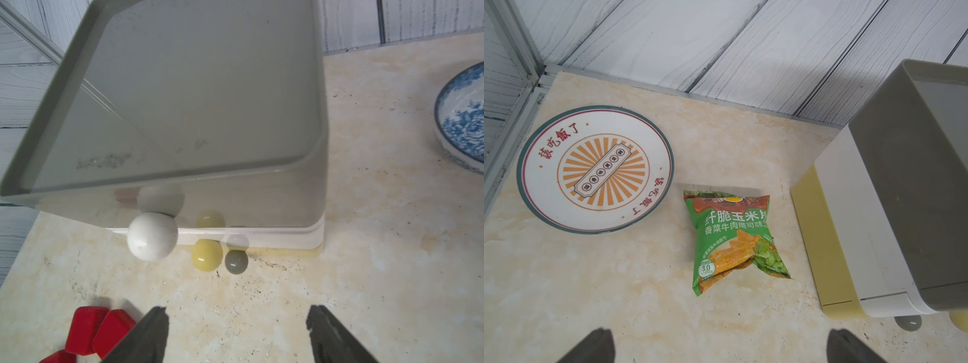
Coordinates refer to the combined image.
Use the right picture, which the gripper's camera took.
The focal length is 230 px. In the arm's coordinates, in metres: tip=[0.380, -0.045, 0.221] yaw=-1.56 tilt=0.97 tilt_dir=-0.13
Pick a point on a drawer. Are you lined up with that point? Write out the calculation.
Drawer: pixel (934, 185)
Going straight down, the gripper lands at: (677, 335)
Gap right in the image ≈ 0.182 m
Gap up in the image ≈ 0.099 m
Image right, in the arm's axes = (cos(yaw), sin(yaw)) = (cos(-1.56), sin(-1.56)) = (0.011, -1.000)
Image up, in the arm's axes = (-sin(yaw), cos(yaw)) = (1.000, 0.011)
Move = gap right · image right + gap up · image up = 0.182 · (0.011, -1.000) + 0.099 · (1.000, 0.011) = (0.101, -0.181) m
Target = tip + move = (0.380, -0.045) + (0.101, -0.181) = (0.481, -0.226) m
Distance to move = √(0.101² + (-0.181)²) = 0.207 m
Lined up (within 0.02 m)? 0.207 ≥ 0.02, so no
